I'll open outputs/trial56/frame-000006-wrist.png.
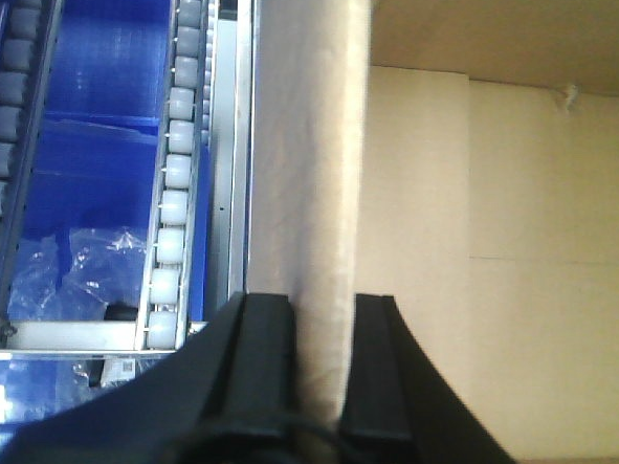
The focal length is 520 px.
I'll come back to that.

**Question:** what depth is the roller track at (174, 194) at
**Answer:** 486 millimeters

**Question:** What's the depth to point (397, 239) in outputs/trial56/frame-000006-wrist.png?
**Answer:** 336 millimeters

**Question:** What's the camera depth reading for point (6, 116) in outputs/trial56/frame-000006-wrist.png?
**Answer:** 474 millimeters

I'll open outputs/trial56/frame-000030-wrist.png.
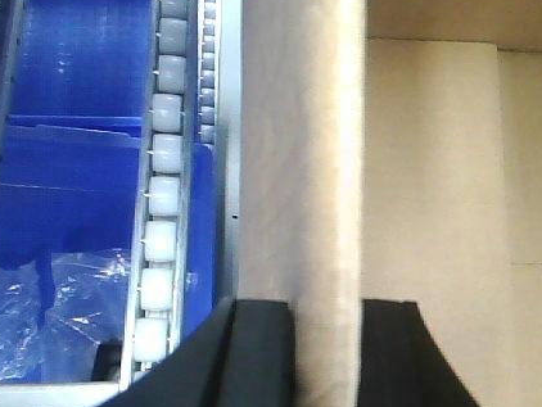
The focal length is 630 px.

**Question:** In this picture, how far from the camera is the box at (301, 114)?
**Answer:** 107 millimeters

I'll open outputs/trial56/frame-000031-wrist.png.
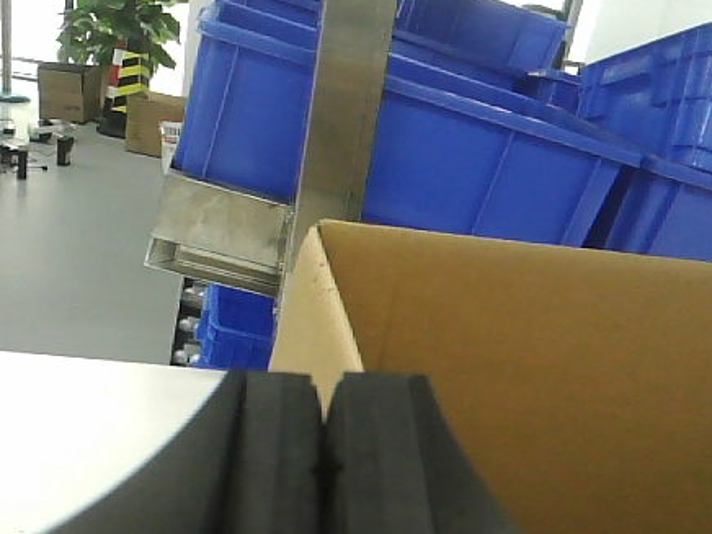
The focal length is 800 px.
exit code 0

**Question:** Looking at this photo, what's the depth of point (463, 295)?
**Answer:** 466 millimeters

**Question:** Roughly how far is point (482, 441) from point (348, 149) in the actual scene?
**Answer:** 316 millimeters

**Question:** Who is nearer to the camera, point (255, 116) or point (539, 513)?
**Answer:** point (539, 513)

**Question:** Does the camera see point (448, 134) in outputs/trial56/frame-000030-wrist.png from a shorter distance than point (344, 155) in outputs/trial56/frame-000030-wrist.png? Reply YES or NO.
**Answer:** NO

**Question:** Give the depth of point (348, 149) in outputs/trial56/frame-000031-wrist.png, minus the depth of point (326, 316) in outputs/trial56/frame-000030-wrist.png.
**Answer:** 634 millimeters

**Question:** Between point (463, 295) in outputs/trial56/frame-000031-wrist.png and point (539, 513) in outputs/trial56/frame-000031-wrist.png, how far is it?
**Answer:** 173 millimeters

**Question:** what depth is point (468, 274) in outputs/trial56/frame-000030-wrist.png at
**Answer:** 330 millimeters

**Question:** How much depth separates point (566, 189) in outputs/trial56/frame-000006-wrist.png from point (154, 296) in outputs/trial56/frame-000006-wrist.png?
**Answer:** 88 millimeters

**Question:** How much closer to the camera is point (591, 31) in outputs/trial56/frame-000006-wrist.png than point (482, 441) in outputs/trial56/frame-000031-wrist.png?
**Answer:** 211 millimeters

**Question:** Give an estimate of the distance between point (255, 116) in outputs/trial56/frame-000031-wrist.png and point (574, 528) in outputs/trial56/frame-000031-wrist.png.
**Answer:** 480 millimeters

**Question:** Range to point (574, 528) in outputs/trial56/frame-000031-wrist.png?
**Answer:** 548 millimeters

